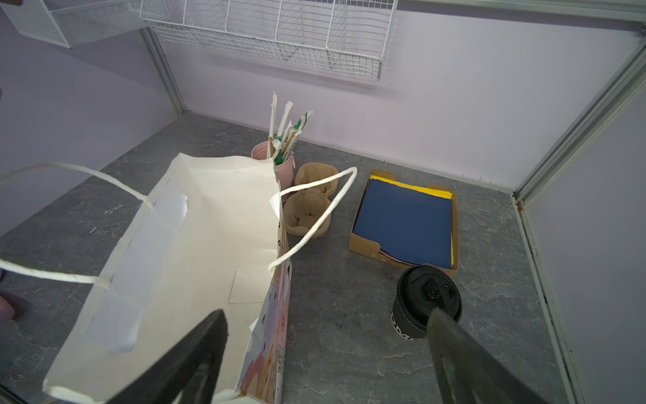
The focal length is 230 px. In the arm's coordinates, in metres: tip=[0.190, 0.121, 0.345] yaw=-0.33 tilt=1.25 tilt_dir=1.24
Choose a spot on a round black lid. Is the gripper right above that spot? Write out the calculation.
Round black lid: at (427, 289)
Spot straight below the gripper: (321, 403)
Gap right in the picture ≈ 0.149 m
Gap up in the picture ≈ 0.105 m
Picture right, in the arm's axes = (cos(yaw), sin(yaw)) = (cos(-0.33), sin(-0.33)) = (0.946, -0.324)
Picture up, in the arm's axes = (-sin(yaw), cos(yaw)) = (0.324, 0.946)
Move = gap right × picture right + gap up × picture up = 0.149 × (0.946, -0.324) + 0.105 × (0.324, 0.946) = (0.175, 0.051) m
New position = tip + move = (0.190, 0.121) + (0.175, 0.051) = (0.365, 0.172) m
Distance to move = √(0.175² + 0.051²) = 0.182 m
Lined up (within 0.02 m)? 0.182 ≥ 0.02, so no
